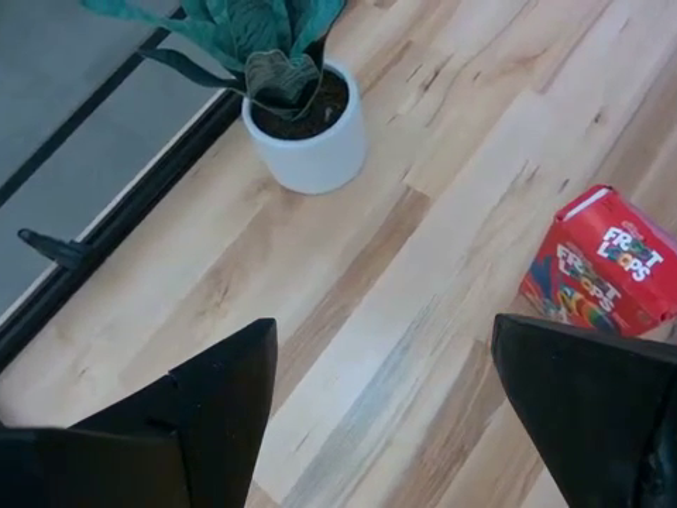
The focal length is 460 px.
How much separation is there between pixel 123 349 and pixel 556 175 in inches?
15.85

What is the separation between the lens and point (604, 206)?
0.808 feet

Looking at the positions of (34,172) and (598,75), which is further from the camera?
(34,172)

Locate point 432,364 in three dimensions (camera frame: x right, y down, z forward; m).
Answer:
(0.072, 0.085, 0.349)

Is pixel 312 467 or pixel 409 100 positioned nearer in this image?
pixel 312 467

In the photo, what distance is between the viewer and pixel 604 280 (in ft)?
0.82

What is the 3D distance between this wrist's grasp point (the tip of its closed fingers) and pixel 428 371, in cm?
25.5

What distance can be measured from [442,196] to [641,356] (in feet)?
1.14

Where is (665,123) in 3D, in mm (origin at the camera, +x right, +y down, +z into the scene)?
(289, -116, 400)

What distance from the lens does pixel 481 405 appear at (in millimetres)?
332

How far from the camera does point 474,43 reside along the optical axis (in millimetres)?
467

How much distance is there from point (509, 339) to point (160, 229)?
395 millimetres

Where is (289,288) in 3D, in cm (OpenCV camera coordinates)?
(-4.1, 3.0, 39.0)

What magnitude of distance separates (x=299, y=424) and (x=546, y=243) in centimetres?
21.7

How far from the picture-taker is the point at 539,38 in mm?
457

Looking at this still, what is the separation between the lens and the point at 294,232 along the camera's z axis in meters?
0.41

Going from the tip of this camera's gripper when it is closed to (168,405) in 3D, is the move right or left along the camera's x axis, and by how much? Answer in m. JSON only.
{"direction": "left", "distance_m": 0.035}

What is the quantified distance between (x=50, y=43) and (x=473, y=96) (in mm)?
2229

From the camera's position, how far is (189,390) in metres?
0.07

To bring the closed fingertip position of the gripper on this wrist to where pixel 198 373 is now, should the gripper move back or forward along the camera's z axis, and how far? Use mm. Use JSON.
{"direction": "back", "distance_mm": 34}

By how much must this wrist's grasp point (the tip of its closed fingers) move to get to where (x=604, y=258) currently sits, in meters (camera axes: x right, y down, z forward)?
(0.132, -0.017, 0.133)

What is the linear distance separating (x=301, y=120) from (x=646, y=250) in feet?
0.85

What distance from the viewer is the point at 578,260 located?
0.26 metres

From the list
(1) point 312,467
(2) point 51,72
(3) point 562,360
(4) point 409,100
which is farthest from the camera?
(2) point 51,72

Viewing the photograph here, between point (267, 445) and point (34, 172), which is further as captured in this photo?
point (34, 172)

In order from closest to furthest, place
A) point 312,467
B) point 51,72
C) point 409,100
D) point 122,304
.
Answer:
point 312,467
point 122,304
point 409,100
point 51,72

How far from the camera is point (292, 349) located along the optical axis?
0.37 metres
